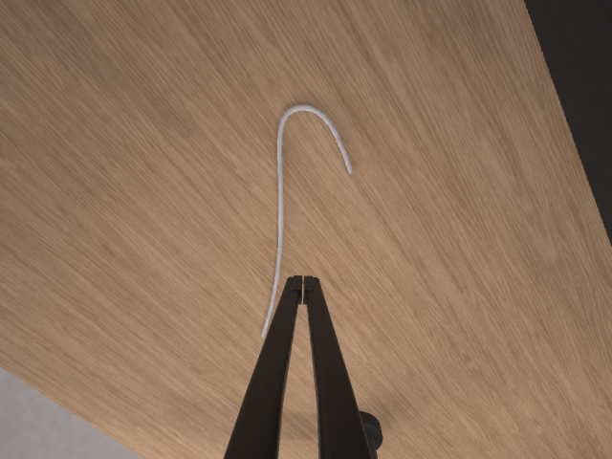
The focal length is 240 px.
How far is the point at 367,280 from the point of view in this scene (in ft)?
0.996

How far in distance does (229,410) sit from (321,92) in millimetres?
503

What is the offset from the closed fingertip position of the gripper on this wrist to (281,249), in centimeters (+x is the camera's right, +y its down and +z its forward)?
(-2.8, -1.4, 12.1)

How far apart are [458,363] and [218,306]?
0.358 m

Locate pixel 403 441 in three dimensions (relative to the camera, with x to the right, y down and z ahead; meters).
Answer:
(0.172, 0.375, 0.418)

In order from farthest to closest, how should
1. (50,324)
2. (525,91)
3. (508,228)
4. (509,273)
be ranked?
(50,324) > (509,273) > (508,228) > (525,91)

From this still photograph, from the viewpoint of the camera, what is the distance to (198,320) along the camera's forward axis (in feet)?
1.113

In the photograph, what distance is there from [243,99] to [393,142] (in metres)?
0.158

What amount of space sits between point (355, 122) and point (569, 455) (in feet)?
2.203

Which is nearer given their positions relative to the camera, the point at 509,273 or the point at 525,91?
the point at 525,91

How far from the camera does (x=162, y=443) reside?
0.451 meters

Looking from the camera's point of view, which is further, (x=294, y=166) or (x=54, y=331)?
(x=54, y=331)

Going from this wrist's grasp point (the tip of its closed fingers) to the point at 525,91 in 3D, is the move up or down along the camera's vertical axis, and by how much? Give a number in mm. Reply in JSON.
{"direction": "up", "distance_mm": 168}

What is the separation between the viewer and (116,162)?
0.863 feet

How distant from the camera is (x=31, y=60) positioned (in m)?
0.231

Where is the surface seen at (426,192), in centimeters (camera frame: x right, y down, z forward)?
(13.3, -4.1, 26.1)

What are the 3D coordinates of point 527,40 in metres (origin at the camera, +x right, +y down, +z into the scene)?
(0.196, -0.167, 0.209)

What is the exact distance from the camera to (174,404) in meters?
0.409

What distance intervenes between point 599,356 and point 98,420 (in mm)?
818

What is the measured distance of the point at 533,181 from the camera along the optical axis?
0.251 meters

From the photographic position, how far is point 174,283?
1.043ft

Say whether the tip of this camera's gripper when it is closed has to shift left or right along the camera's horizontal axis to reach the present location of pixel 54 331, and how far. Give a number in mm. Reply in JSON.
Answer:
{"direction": "left", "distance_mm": 381}

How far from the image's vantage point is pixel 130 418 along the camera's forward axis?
1.402ft

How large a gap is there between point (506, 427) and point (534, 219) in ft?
1.223

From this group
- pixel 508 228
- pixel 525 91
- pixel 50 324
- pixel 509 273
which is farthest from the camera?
pixel 50 324

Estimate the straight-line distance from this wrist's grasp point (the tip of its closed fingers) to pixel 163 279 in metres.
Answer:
0.243
